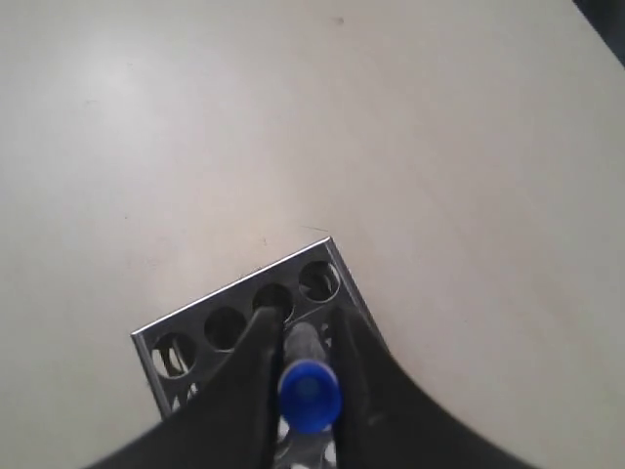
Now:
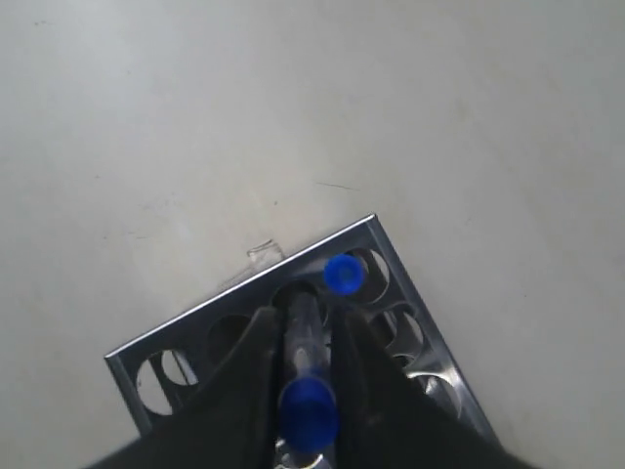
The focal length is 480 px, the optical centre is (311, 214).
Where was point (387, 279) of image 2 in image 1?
[338, 285]
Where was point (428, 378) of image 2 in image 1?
hidden
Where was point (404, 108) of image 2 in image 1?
[366, 169]
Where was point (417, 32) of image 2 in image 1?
[377, 113]
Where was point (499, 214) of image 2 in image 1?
[440, 252]
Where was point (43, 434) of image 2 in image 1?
[67, 420]
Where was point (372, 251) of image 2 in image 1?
[328, 263]
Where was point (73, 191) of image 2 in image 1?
[106, 227]
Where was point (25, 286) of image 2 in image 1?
[62, 299]
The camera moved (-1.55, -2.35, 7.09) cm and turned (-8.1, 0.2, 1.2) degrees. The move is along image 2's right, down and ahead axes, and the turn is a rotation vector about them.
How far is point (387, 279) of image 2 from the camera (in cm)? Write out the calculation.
Same point in image 1: (338, 285)
Lens distortion: small
With the camera's turn undone = (338, 285) rotated by (8.1, -0.2, -1.2) degrees = (337, 216)
Parallax in y = 216 − 279 = -63 px
Pixels from centre = 216 − 214 = 2 px
Depth = (focal length × move down − pixels from centre × move ahead) ÷ parallax = (480 × (-2.35) − 2 × 7.09) ÷ (-63) = (-1128 − 14.18) ÷ (-63) = -1142.18 ÷ (-63) = 18.1 cm
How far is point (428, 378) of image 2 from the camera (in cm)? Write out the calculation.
Same point in image 1: hidden, so can't triangulate
Depth ≈ 17.6 cm
